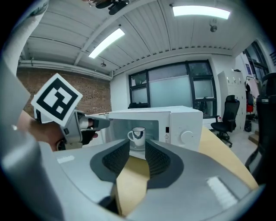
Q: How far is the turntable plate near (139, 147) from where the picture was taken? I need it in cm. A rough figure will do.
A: 33
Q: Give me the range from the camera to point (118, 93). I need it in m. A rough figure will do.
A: 3.09
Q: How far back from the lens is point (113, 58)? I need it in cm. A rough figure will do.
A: 205
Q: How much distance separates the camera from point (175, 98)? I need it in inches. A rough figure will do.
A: 88
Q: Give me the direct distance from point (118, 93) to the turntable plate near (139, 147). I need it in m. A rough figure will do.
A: 3.08
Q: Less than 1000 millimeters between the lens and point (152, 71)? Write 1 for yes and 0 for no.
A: 0
